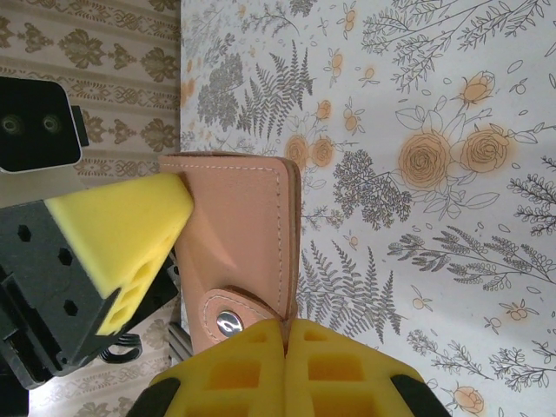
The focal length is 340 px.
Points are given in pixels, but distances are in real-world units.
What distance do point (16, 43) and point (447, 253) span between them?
0.707 m

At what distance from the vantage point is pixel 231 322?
10.5 cm

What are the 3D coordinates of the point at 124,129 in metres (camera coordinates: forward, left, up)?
(0.661, 0.306, 0.155)

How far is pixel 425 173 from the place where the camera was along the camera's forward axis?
24.0 centimetres

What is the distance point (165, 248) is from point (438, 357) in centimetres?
21.3

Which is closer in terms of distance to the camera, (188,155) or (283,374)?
(283,374)

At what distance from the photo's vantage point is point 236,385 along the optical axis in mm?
73

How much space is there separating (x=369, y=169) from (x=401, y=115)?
50 mm

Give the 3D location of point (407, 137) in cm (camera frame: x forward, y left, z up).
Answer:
(25.1, -9.4, 5.2)

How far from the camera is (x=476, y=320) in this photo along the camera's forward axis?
0.701ft

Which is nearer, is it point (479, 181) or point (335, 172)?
point (479, 181)

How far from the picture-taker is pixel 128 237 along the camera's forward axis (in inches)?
3.98

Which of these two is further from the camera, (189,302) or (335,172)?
(335,172)

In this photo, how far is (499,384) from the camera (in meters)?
0.204

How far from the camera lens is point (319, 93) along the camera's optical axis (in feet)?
1.071

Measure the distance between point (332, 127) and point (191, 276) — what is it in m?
0.231

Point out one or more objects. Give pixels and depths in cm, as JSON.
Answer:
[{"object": "tabletop", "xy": [452, 105], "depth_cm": 22.3}, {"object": "card holder", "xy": [239, 244], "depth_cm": 10.0}]

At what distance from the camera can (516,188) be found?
19.4cm
